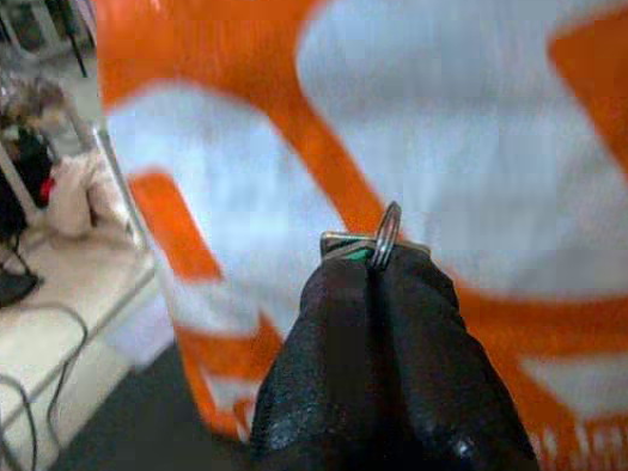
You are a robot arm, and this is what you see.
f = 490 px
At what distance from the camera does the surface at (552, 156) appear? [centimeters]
13.3 cm
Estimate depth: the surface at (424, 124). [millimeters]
141 mm
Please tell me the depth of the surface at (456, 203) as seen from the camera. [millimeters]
151 mm
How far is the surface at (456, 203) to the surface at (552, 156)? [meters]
0.031 m
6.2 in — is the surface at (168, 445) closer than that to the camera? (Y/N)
N
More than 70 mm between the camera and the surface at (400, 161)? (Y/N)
Y
